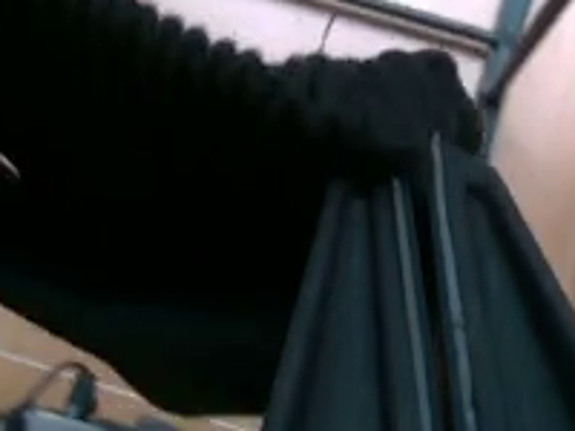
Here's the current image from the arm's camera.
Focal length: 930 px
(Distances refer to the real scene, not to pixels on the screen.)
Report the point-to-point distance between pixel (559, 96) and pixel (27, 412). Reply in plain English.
I get 0.80 m.
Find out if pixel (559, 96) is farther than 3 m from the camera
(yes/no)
No
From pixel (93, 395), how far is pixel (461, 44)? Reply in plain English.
Somewhere around 0.68 m.
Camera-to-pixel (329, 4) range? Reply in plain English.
About 1.30 m.
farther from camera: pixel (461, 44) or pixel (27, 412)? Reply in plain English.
Farther: pixel (461, 44)
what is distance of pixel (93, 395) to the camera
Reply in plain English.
Pixel (93, 395) sits about 1.03 m away.
